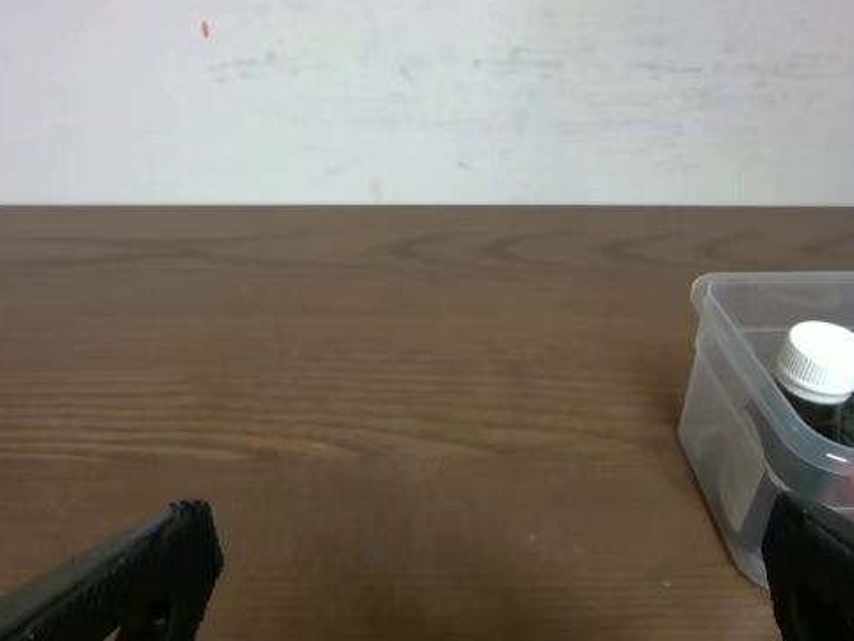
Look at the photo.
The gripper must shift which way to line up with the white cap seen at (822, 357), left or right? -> Right.
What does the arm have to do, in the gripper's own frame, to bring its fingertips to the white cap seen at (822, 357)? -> Right: 0.135 m, then down: 0.039 m, then forward: 0.125 m.
